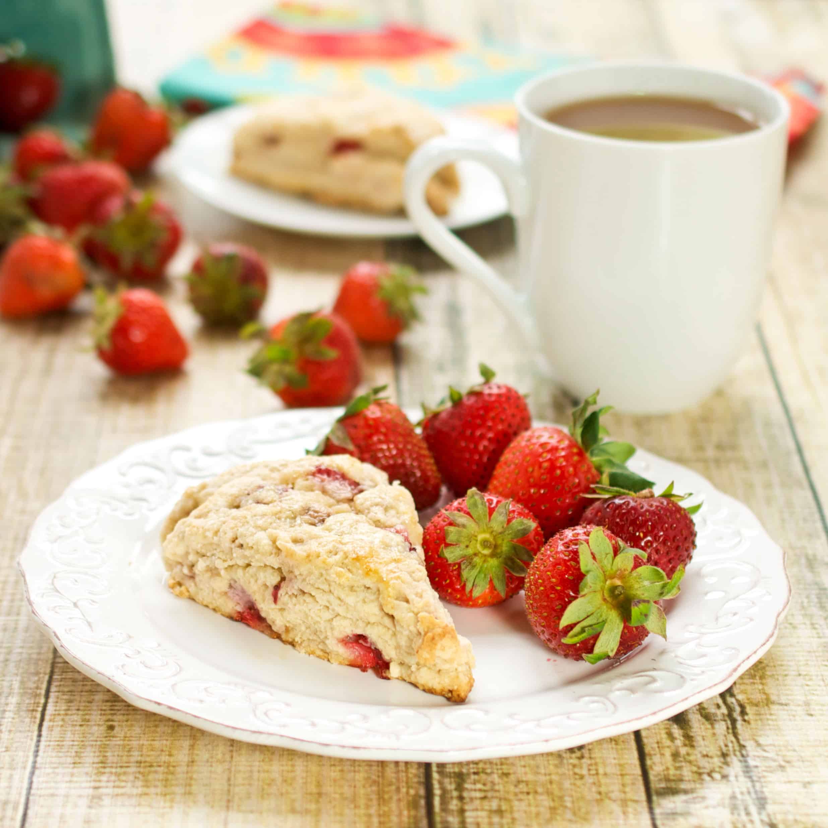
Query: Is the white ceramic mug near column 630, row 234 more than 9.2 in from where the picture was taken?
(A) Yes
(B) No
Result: A
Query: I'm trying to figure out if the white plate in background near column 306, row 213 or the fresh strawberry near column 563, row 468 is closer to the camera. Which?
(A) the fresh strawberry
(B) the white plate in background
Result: A
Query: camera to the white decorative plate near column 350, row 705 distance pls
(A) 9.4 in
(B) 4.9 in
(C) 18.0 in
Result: C
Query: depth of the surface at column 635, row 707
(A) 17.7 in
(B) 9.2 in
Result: A
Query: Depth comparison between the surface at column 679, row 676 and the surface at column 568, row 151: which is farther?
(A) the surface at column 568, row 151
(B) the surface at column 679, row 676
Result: A
